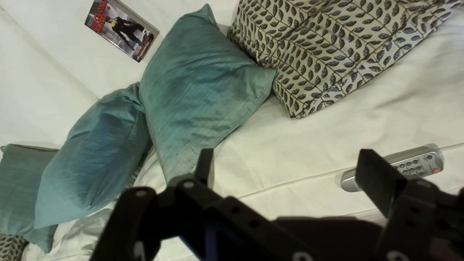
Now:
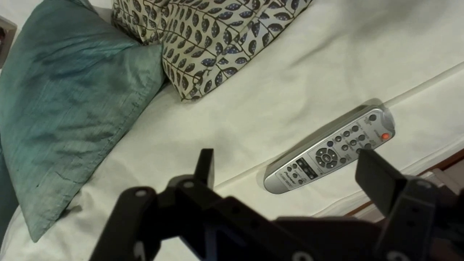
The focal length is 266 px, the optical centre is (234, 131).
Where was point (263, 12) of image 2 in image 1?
[361, 64]
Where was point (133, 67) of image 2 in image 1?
[251, 83]
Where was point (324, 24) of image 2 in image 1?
[406, 81]
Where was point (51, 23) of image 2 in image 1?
[191, 37]
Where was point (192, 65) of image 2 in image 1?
[304, 95]
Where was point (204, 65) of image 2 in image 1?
[312, 96]
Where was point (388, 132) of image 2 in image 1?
[438, 168]
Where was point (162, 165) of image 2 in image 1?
[266, 156]
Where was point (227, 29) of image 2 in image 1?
[333, 74]
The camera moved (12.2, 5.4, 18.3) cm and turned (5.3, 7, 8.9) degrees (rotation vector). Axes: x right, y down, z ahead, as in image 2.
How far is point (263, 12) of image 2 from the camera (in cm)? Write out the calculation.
Same point in image 1: (361, 64)
Lens distortion: small
With the camera's turn undone = (361, 64) rotated by (-5.3, -7, -8.9) degrees = (312, 77)
Shift in y = 77 − 12 = 65 px
Pixels from centre = 77 − 131 = -54 px
Depth = (focal length × move down − pixels from centre × move ahead) / shift = (266 × 5.4 − (-54) × 18.3) / 65 = (1436.4 − (-988.2)) / 65 = 2424.6 / 65 = 37.3 cm
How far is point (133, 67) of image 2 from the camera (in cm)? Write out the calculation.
Same point in image 1: (251, 83)
Lens distortion: small
With the camera's turn undone = (251, 83) rotated by (-5.3, -7, -8.9) degrees = (213, 108)
Shift in x = 213 − 133 = 80 px
Pixels from centre = 213 − 234 = -21 px
Depth = (focal length × move right − pixels from centre × move ahead) / shift = (266 × 12.2 − (-21) × 18.3) / 80 = (3245.2 − (-384.3)) / 80 = 3629.5 / 80 = 45.4 cm
